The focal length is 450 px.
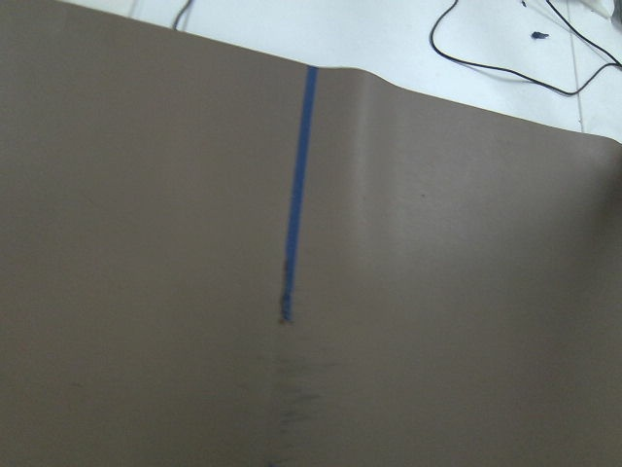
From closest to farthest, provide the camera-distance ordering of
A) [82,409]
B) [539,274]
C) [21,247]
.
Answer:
[82,409], [21,247], [539,274]

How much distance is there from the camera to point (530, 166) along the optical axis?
1.576 ft

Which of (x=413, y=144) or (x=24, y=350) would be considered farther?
(x=413, y=144)

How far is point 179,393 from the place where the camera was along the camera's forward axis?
1.171 feet

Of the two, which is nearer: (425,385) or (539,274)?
(425,385)

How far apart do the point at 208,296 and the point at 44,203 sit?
165 millimetres

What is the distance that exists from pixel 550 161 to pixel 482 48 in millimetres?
270

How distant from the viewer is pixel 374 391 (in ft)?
1.24

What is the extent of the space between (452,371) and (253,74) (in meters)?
0.35

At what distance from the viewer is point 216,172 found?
42.5 cm

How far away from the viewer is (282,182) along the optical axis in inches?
17.01

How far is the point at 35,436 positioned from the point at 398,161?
0.39 meters

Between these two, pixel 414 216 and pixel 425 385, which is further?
pixel 414 216

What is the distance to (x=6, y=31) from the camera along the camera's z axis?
17.42 inches

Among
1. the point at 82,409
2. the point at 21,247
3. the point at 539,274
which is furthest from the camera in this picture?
the point at 539,274

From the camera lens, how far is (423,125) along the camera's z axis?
0.48m

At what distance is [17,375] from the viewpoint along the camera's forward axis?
13.58 inches

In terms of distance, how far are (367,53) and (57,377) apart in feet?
1.78

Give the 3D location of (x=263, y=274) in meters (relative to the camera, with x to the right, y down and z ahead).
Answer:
(-0.042, 0.034, 0.399)

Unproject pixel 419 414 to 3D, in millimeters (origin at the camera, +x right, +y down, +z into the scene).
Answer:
(90, 149, 377)

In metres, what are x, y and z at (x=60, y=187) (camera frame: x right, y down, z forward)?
(-0.221, -0.043, 0.399)

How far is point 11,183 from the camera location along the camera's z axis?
39.4 cm

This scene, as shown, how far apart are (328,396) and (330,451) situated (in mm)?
42
